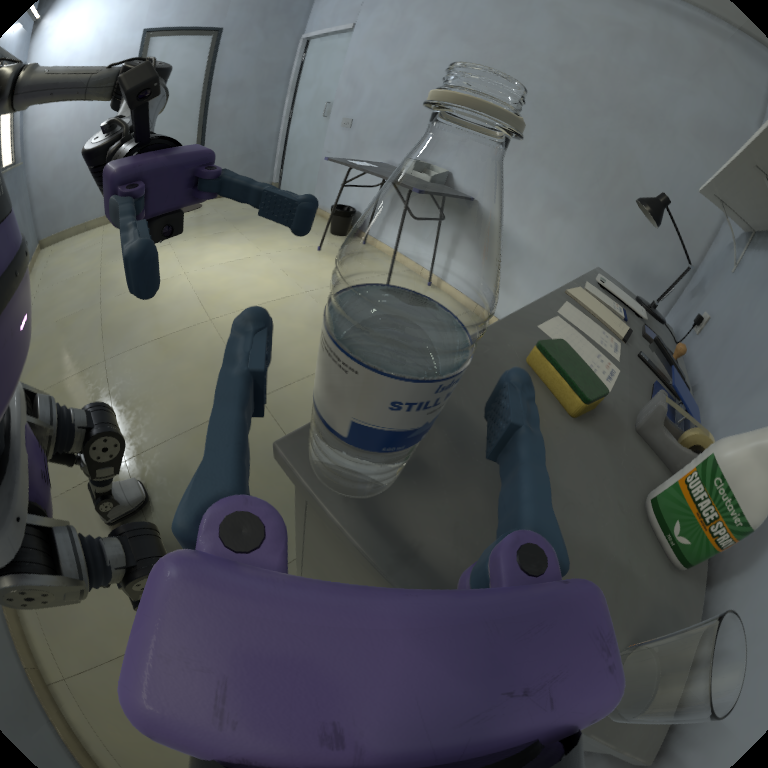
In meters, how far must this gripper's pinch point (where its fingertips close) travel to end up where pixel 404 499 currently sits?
0.10

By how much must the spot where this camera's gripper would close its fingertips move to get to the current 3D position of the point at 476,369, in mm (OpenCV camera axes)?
(93, -5, 173)

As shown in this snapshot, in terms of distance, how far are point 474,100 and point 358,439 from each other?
0.13 m

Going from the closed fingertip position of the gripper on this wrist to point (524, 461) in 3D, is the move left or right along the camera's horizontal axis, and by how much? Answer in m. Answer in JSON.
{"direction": "right", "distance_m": 0.044}

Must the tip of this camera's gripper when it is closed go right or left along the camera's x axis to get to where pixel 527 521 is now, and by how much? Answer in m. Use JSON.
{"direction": "right", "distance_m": 0.037}

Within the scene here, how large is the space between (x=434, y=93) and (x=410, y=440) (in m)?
0.14

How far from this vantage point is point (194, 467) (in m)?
0.91

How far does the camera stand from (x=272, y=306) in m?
1.60

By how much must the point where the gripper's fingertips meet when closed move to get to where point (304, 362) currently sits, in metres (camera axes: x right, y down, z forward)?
(-0.361, -0.088, 1.238)

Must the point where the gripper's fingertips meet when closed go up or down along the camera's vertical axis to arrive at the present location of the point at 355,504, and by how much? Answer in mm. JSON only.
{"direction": "down", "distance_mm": 84}

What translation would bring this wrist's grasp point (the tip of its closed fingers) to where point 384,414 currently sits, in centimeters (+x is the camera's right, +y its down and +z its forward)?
(-0.2, 2.1, -1.5)

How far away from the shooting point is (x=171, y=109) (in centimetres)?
167.7

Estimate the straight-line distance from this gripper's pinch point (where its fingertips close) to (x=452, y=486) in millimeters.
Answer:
120

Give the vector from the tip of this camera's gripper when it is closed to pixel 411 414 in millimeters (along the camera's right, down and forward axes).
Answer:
(9, 22, -13)

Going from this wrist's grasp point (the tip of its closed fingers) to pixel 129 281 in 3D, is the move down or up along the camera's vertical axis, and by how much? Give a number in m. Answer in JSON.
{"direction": "up", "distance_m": 0.037}

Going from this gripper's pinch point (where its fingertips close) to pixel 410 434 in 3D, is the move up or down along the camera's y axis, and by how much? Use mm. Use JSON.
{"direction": "down", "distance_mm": 32}

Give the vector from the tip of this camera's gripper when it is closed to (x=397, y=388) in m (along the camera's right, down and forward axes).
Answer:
(0.003, 0.011, -0.026)

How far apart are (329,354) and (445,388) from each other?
0.05 meters

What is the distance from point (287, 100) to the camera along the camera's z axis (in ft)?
7.78

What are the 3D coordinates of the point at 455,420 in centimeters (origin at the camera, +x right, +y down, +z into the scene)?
(5.9, 3.0, 25.3)
